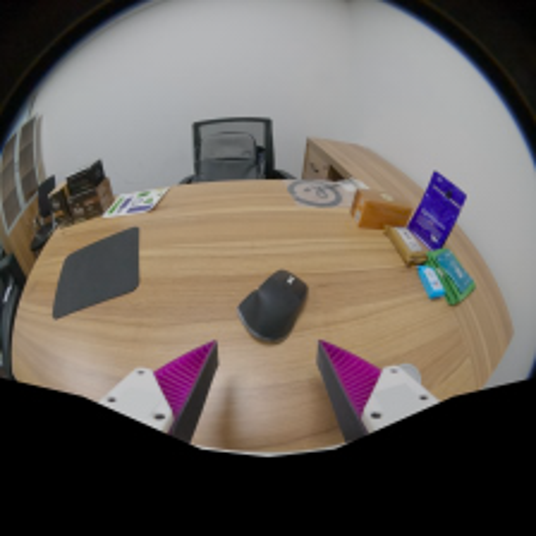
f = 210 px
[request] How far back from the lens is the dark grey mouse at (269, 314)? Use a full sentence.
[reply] Along the camera's viewing axis, the dark grey mouse at (269, 314) is 26.4 centimeters out.
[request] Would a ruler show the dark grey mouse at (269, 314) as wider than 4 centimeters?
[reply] yep
